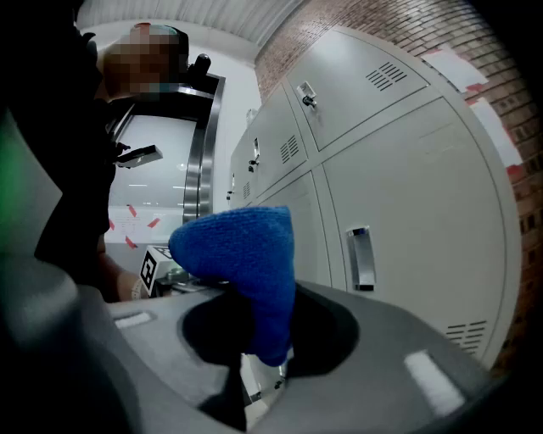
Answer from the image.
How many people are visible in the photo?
One person
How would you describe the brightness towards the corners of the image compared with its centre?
The corners are considerably darker than the centre of the image.
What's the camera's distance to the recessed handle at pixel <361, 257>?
Looks like 7.2 inches.
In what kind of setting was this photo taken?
It was taken indoors, in a room with light-coloured metal lockers or cabinets and a brick-patterned surface.
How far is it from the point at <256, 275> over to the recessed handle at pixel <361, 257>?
~8.0 inches
